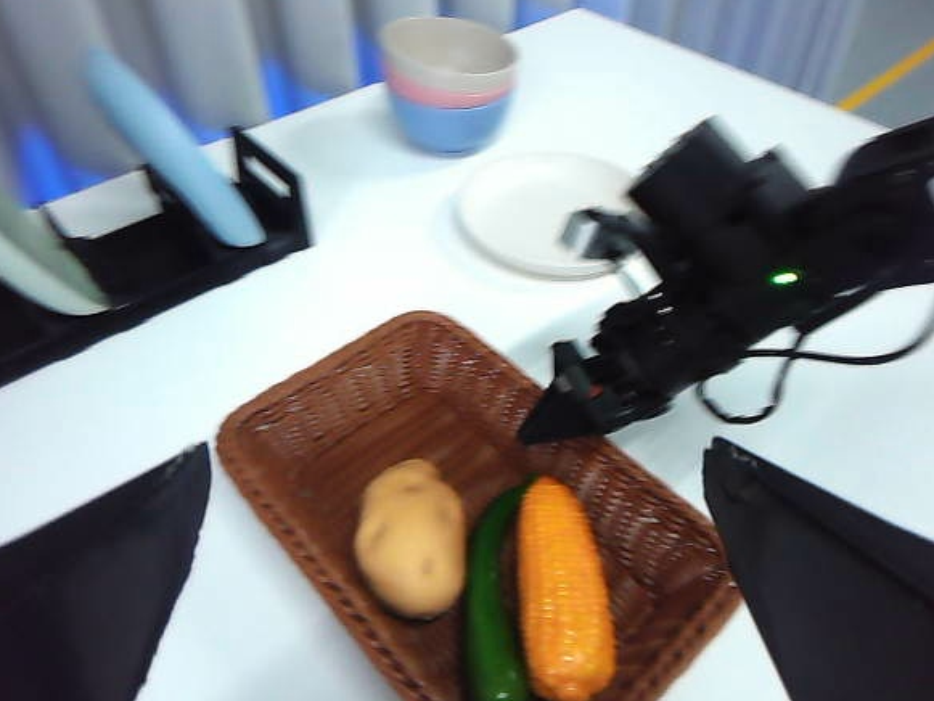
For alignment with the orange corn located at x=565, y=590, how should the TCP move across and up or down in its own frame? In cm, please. Right 5.7 cm; down 20.9 cm.
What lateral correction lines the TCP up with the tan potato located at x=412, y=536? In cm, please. Left 2.8 cm.
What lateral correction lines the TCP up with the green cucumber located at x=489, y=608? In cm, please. Right 1.6 cm.
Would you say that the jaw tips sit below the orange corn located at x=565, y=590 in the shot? No.
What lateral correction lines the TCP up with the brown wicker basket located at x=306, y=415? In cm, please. Left 10.7 cm.
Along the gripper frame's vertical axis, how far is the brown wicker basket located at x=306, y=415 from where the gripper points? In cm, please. Down 17.0 cm.
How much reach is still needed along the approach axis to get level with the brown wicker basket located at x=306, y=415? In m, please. Approx. 0.336 m.
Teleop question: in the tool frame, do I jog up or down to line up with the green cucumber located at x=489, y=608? Down.
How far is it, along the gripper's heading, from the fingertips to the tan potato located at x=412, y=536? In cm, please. Approx. 23.7 cm.
